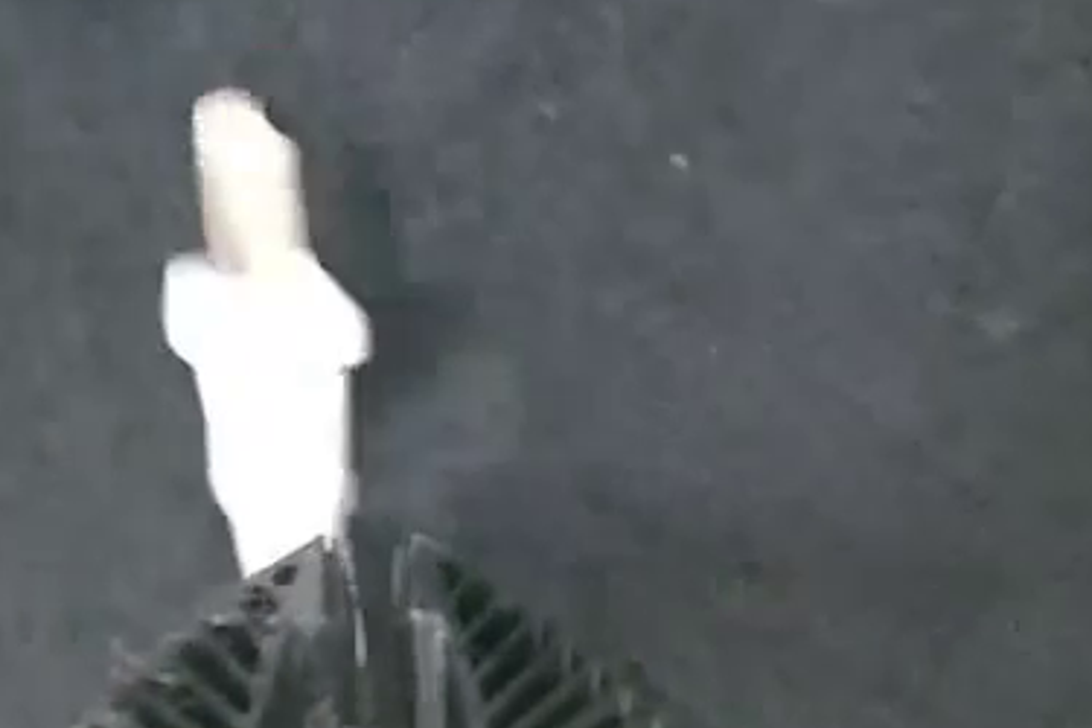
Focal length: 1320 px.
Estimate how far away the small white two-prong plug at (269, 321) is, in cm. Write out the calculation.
Real span ≈ 1.9 cm
Opposite edges: (172, 351), (350, 297)
Apparent span = √((350 − 172)² + (351 − 297)²) = 186 px
Distance = focal length × real span / apparent span = 1320 × 1.9 / 186 = 13.5 cm
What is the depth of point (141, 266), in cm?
12.8
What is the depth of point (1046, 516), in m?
0.147
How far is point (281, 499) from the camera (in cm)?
13.5
